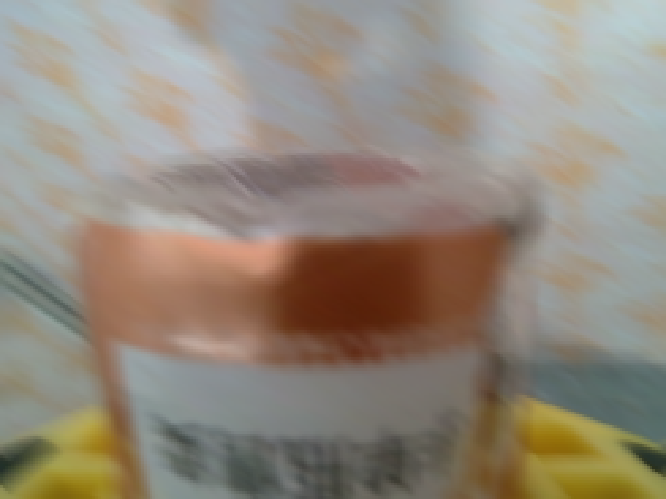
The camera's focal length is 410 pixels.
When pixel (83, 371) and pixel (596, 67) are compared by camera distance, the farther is pixel (83, 371).
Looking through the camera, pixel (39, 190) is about 0.45 meters away.
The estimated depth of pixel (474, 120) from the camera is 0.27 meters.
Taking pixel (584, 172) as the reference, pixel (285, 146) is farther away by 0.04 meters.
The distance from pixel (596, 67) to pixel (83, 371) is 0.80 meters.
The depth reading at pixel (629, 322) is 0.38 meters.
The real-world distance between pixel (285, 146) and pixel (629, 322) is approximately 0.36 meters.
